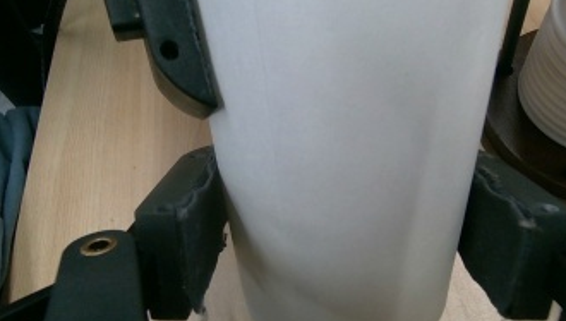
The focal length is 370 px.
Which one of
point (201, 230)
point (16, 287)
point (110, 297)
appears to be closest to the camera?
point (110, 297)

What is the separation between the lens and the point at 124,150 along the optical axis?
243 millimetres

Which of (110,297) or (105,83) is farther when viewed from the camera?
(105,83)

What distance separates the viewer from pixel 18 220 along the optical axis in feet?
0.78

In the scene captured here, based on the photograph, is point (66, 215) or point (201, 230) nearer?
point (201, 230)

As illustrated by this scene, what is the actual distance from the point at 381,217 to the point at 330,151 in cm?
1.7

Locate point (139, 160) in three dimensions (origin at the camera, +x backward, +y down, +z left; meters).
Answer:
(-0.236, 0.000, 0.088)

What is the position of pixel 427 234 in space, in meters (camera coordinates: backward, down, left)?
(-0.073, 0.015, -0.029)

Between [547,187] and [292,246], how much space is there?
0.15 meters

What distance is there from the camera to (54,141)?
263mm

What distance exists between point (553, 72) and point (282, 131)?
14.5 cm

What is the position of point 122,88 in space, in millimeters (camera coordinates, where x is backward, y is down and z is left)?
(-273, -52, 115)

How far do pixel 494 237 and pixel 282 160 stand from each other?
4.6 centimetres

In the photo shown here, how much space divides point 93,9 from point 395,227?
0.36 m

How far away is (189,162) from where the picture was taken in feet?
0.30

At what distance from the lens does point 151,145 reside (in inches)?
9.45

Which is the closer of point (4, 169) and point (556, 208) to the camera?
point (556, 208)

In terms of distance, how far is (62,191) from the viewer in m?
0.24

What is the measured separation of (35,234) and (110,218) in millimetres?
49

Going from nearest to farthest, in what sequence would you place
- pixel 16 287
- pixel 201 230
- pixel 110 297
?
pixel 110 297
pixel 201 230
pixel 16 287

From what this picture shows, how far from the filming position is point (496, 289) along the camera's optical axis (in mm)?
74

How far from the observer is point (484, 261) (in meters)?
0.08

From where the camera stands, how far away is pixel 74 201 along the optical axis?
0.23 metres
